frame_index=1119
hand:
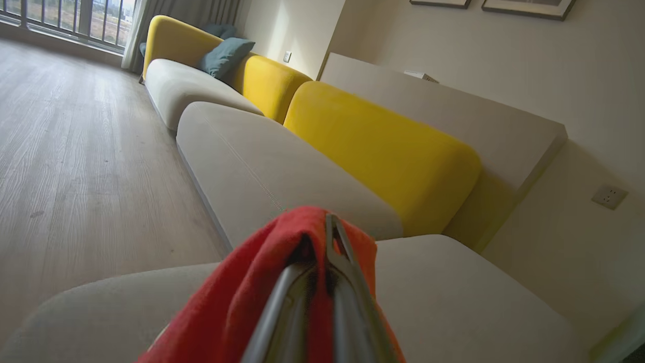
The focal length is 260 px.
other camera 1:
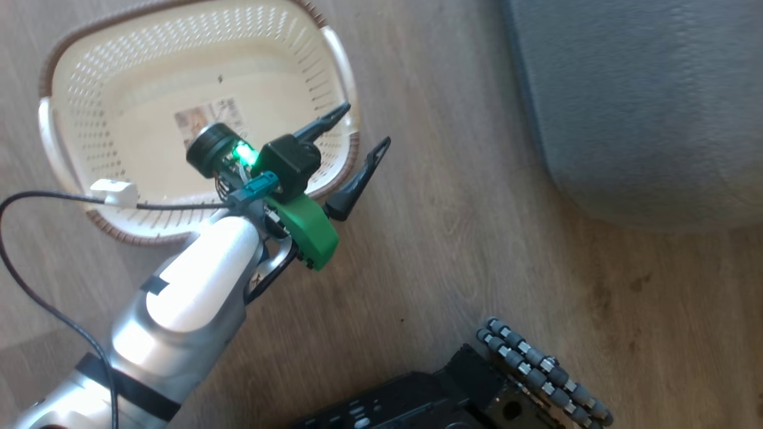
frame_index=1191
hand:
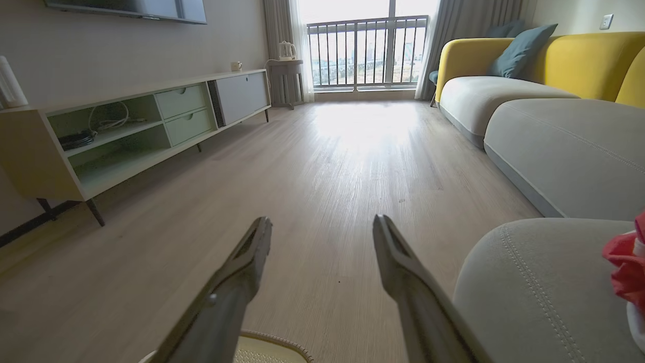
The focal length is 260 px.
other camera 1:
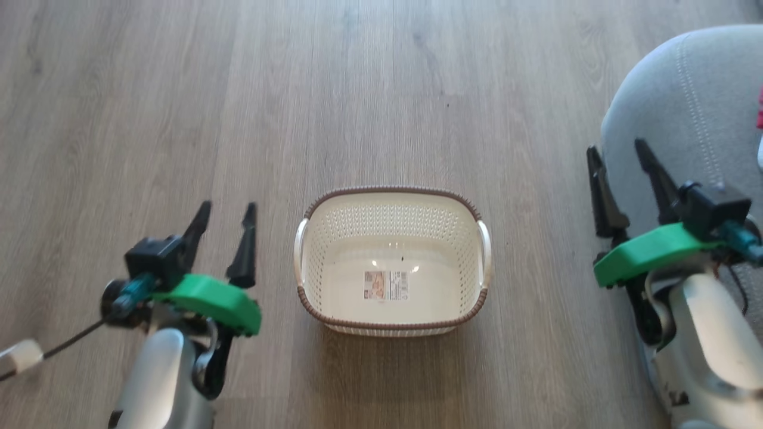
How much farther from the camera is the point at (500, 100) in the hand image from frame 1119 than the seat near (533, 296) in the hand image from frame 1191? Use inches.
39.0
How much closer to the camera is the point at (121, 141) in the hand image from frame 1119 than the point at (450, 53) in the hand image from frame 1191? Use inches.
40.3
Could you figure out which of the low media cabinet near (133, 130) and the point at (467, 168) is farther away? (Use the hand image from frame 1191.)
point at (467, 168)
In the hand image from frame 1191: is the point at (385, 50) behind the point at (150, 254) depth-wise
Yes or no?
yes
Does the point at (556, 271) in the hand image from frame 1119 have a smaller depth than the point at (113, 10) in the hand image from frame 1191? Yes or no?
yes
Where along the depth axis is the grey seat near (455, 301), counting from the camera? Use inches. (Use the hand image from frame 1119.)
19.5
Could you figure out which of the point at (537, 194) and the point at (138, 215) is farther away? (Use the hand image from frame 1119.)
point at (537, 194)
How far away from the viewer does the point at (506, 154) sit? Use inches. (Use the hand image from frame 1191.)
46.0
